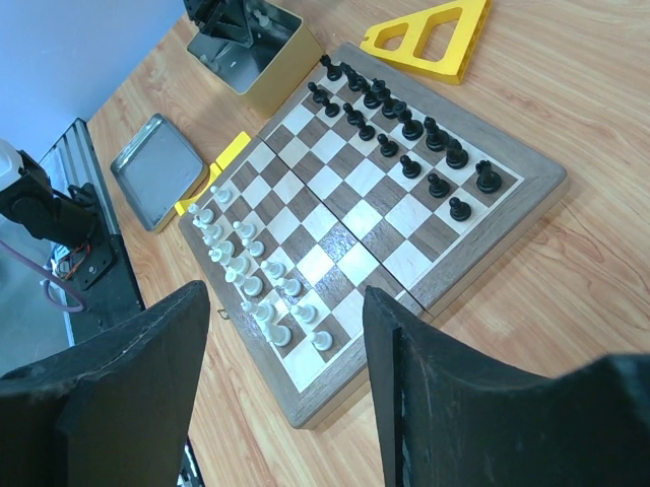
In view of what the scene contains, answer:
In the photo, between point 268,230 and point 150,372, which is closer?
point 150,372

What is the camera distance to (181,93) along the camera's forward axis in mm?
667

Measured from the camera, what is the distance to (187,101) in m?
0.65

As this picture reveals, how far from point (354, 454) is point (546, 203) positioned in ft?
0.79

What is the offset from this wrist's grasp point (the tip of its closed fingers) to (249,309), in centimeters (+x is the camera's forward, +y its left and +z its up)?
(22.8, 5.2, -4.1)

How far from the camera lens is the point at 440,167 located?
37.0 cm

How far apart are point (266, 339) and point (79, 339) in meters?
0.33

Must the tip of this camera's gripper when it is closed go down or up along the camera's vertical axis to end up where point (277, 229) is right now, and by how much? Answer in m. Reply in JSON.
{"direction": "up", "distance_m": 0.031}

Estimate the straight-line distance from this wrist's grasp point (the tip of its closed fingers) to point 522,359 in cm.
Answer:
23.3

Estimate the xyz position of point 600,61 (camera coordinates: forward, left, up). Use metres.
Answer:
(0.363, -0.224, 0.149)

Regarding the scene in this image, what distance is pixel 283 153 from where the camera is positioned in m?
0.47

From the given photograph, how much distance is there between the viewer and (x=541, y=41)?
15.59 inches

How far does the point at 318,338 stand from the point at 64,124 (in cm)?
74.5

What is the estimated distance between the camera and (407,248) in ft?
1.18

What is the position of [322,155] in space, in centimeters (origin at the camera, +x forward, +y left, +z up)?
(43.9, 0.3, 8.9)

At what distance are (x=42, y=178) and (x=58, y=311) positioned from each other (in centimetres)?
19.8

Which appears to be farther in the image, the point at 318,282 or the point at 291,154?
the point at 291,154

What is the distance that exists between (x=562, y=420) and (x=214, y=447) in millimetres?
426

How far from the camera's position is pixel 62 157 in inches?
31.28

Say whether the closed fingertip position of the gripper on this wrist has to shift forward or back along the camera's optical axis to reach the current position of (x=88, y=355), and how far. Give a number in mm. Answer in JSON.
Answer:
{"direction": "back", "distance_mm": 67}

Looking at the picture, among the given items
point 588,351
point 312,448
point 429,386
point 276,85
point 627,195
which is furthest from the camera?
point 276,85

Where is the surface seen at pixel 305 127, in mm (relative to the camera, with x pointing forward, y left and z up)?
(466, 22, 125)

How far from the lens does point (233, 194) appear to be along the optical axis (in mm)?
484

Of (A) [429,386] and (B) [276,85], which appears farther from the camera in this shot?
(B) [276,85]

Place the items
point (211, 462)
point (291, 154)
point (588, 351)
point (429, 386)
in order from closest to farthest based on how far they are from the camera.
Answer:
point (429, 386)
point (588, 351)
point (211, 462)
point (291, 154)

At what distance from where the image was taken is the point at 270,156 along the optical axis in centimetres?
47.6

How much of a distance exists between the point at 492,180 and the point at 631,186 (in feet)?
0.31
